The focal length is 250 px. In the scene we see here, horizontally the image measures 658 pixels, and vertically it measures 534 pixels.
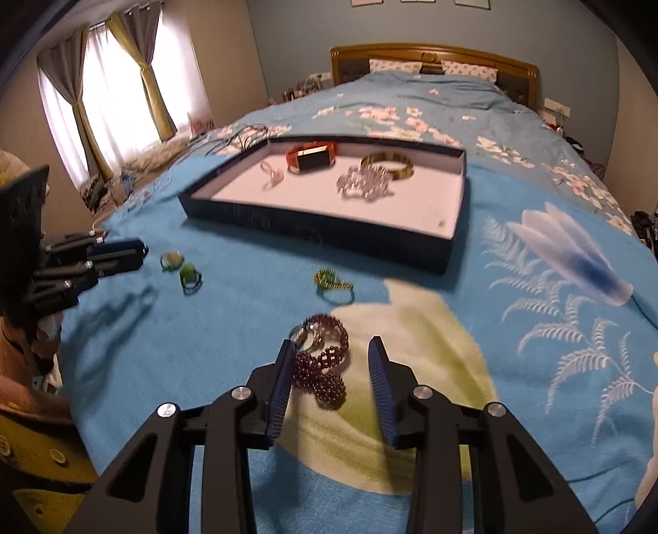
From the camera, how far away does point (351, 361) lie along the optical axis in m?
0.132

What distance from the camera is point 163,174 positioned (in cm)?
44.7

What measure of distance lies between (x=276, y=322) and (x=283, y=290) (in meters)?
0.026

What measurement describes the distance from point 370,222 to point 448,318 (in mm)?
77

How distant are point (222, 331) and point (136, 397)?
8.7 centimetres

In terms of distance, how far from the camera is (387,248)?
167mm

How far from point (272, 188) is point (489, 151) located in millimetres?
622

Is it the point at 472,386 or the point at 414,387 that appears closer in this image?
the point at 414,387

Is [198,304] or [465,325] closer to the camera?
[465,325]

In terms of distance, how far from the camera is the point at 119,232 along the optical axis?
30.2cm

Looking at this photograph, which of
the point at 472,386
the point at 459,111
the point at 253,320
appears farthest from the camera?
the point at 459,111

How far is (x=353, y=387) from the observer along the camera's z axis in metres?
0.122

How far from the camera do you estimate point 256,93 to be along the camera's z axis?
2153 millimetres

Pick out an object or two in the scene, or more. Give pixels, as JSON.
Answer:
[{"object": "gold-green ring", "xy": [333, 281]}, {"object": "maroon bead bracelet", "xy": [324, 362]}, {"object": "green-bead ring", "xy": [189, 276]}, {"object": "yellow-bead ring", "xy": [172, 258]}]

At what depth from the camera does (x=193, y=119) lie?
197.7 centimetres

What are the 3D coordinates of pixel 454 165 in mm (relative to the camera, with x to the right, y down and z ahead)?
(147, -141, 251)

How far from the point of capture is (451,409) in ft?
0.219

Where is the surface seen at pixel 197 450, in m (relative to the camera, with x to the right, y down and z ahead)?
(-0.074, 0.092, 0.104)
